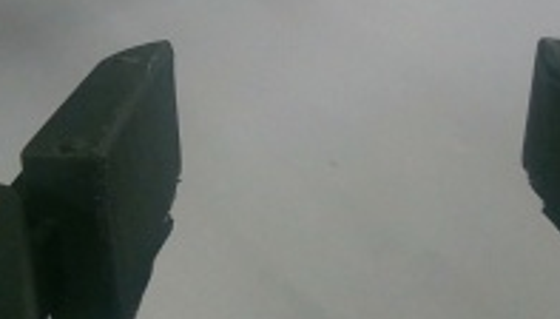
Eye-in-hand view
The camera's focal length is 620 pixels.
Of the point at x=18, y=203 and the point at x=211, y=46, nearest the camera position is the point at x=18, y=203.
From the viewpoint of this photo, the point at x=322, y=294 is 189mm away.
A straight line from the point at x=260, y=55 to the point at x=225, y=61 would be 14mm long.
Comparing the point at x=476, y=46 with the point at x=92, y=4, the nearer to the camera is the point at x=476, y=46.
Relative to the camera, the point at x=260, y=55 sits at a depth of 248mm.
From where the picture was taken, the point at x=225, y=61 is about 248mm away.
